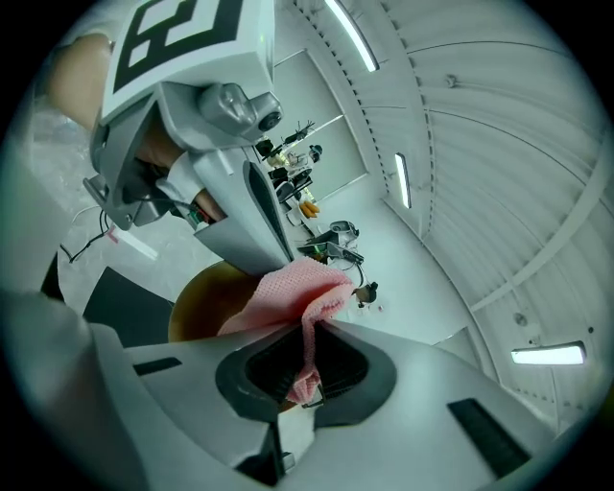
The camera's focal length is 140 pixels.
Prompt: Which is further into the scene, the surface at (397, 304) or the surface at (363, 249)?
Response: The surface at (363, 249).

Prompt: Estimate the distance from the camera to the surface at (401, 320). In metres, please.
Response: Approximately 2.4 m.

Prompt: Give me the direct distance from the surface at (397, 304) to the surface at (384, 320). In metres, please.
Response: Approximately 0.4 m.

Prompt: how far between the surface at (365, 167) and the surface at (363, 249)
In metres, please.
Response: Approximately 2.3 m.

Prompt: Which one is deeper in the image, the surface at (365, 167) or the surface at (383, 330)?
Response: The surface at (365, 167).

